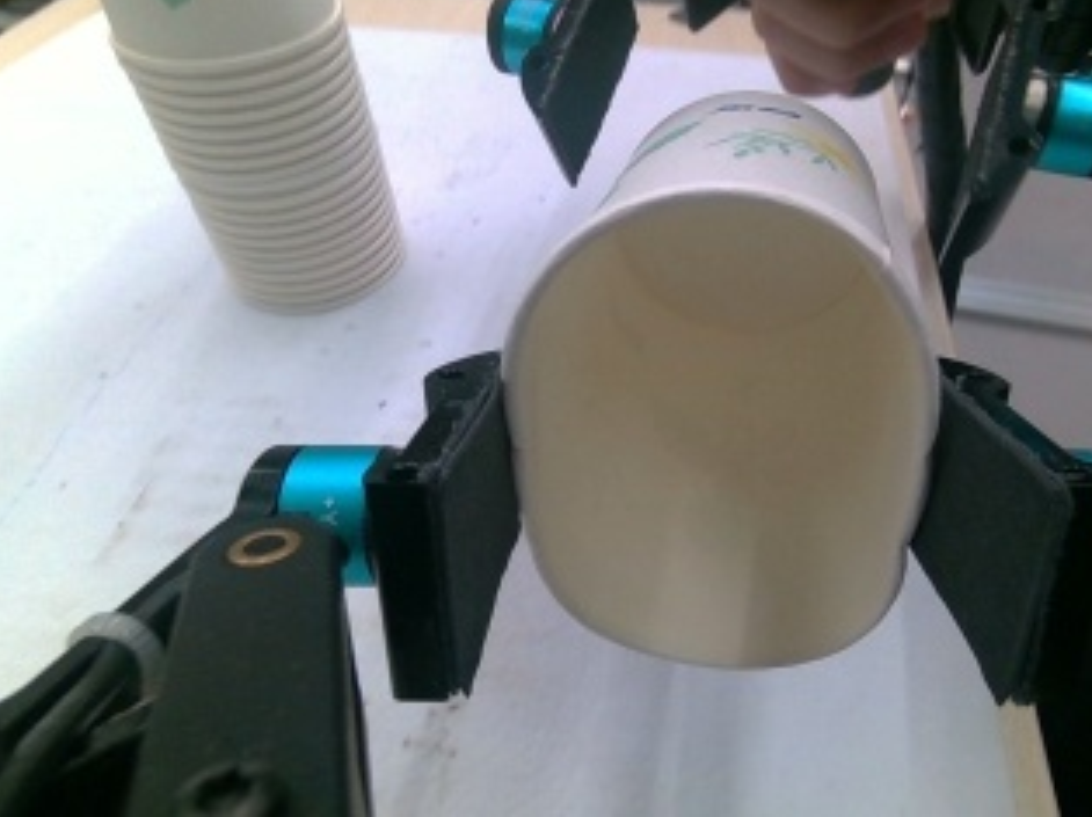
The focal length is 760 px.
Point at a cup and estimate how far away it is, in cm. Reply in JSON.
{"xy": [711, 471], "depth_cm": 12.8}
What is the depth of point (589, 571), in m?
0.105
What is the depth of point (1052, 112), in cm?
12.5
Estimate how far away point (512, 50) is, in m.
0.151
